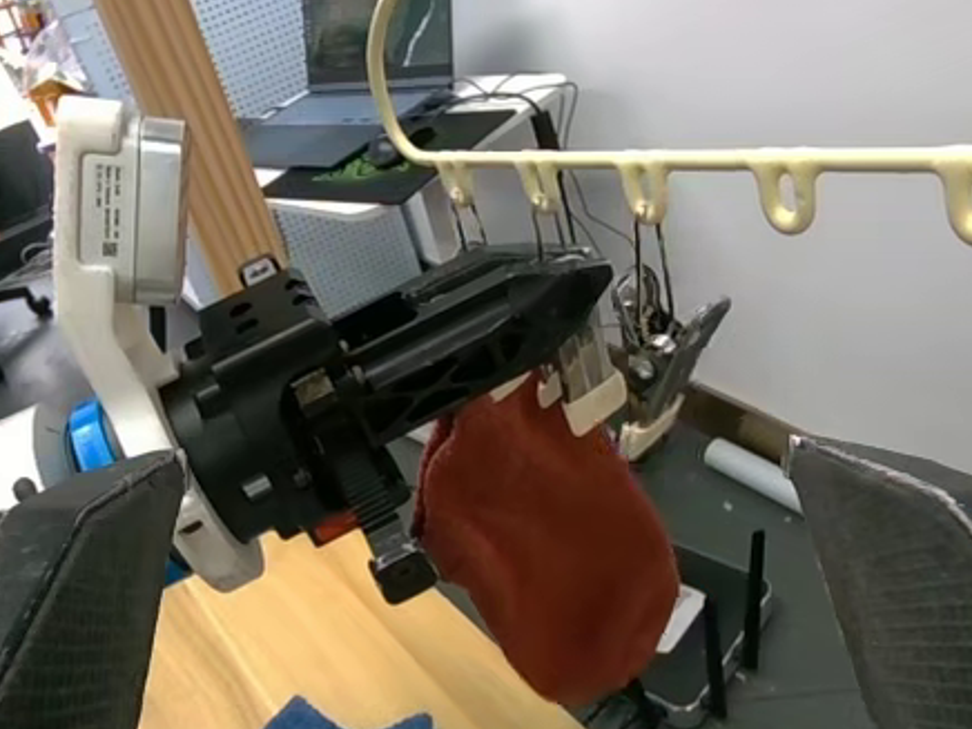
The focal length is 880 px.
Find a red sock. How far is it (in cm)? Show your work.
Position in the image: (536, 518)
Endpoints: (471, 596), (634, 480)
Apparent size = sqrt((634 - 471)^2 + (596 - 480)^2) = 200 px
True size ≈ 6.1 cm
Distance from the camera = focal length * true size / apparent size = 880 * 6.1 / 200 = 26.8 cm
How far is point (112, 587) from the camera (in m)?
0.082
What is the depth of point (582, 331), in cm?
22.0
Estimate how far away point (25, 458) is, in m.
0.206
